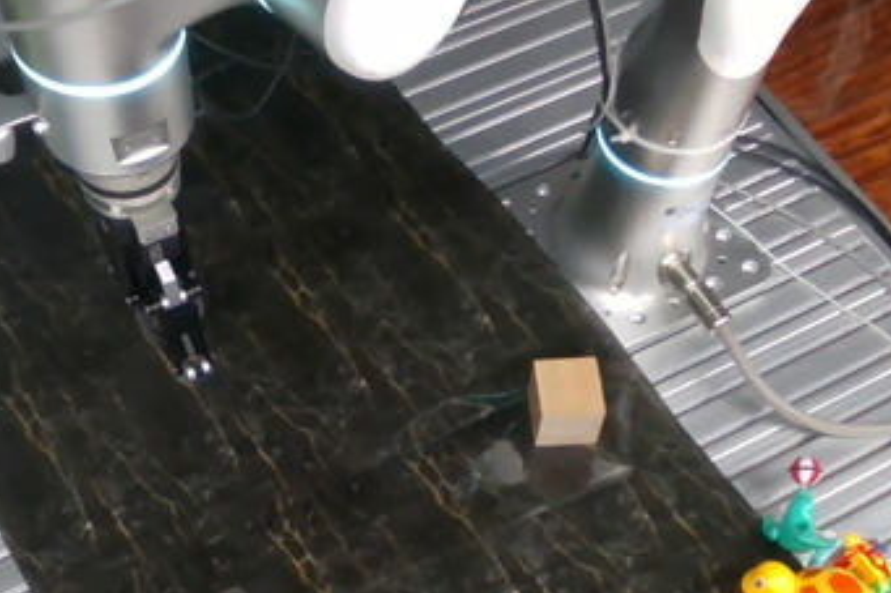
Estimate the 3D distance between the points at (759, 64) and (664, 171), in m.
0.12
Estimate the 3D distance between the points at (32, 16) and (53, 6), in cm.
1.8
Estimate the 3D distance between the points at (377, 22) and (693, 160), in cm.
52.0
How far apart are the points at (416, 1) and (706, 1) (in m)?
0.37
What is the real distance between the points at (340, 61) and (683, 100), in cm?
45.1
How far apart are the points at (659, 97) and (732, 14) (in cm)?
11.7
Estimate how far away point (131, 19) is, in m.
0.65
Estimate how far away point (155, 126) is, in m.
0.72
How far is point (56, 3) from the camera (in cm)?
62.5
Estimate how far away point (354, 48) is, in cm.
63.2
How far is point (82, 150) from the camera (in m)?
0.72
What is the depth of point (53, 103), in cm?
69.9
